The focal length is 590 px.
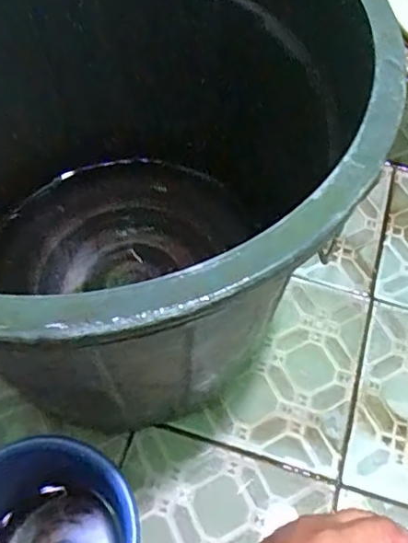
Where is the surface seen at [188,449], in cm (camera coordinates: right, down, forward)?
(-1.3, 16.8, 59.6)

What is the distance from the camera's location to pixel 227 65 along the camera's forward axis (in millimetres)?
570

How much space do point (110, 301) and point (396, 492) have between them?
0.43 meters

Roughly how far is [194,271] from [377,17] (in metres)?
0.21

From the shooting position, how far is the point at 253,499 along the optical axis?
22.70 inches

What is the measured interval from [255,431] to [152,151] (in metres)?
0.32

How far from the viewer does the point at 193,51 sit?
0.56 m

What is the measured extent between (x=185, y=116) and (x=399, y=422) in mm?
393

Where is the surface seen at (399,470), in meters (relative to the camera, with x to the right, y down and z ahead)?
(0.189, 0.188, 0.587)

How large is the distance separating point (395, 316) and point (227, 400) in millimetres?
212

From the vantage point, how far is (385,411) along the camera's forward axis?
61.2 cm

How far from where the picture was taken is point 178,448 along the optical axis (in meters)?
0.60

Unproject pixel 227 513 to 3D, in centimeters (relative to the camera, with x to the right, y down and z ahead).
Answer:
(2.3, 21.7, 57.2)

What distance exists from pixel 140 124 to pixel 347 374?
0.35 meters

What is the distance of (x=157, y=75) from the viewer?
23.04 inches

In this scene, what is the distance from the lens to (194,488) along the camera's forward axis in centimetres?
58.1

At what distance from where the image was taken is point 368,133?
0.30 meters

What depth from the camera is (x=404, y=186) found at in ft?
2.45
